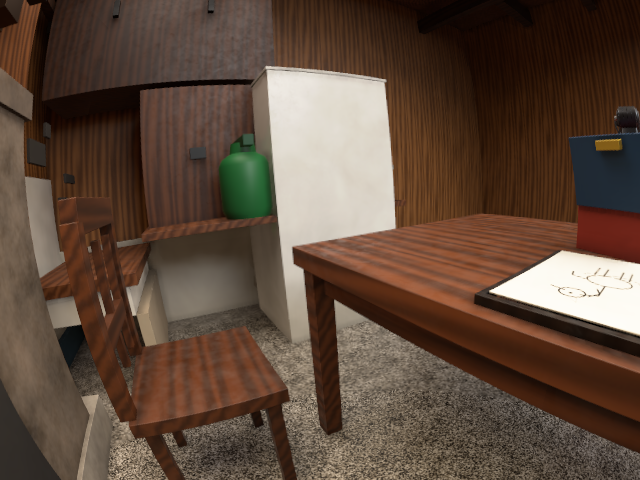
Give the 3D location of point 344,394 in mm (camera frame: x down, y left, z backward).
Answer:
(721, -114, -1323)

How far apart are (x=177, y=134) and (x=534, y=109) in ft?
12.344

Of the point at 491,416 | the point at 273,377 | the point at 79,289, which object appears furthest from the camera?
the point at 491,416

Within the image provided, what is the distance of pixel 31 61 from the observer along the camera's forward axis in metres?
1.176

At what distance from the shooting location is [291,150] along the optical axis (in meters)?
1.693

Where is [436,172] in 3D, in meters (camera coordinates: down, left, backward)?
(-0.785, -1.355, -3.377)

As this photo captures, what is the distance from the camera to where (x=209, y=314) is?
2.377 m

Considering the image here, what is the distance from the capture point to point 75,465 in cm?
58.1

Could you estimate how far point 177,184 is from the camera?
5.640 feet

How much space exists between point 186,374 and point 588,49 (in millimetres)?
4301

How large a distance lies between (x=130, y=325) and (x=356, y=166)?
1535 mm

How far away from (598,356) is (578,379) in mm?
39

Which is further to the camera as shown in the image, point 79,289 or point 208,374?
point 208,374

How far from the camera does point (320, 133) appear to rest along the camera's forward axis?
176.0 centimetres

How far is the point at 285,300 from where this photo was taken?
1.823 metres

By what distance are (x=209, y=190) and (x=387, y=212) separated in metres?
1.169

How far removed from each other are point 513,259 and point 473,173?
3594 mm

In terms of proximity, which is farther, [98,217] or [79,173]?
[79,173]

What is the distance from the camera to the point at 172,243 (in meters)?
2.189

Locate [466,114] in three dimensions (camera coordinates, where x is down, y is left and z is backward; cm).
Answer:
(-165.6, -193.3, -355.2)

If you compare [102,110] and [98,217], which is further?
[102,110]

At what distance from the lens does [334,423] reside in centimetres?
106.6

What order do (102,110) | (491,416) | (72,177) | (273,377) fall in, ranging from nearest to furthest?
(273,377)
(491,416)
(72,177)
(102,110)
